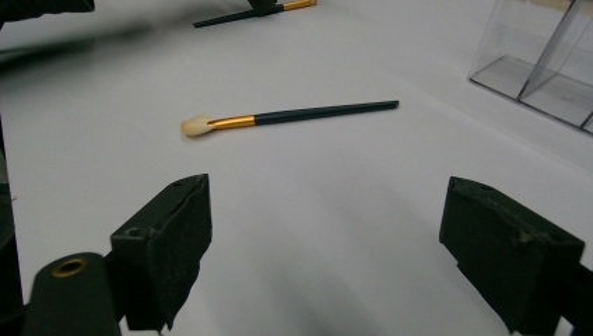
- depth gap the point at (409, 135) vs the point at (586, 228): 54 mm
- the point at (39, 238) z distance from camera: 175 mm
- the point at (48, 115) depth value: 258 mm
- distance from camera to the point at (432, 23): 311 mm
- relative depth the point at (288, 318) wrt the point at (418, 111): -85 mm
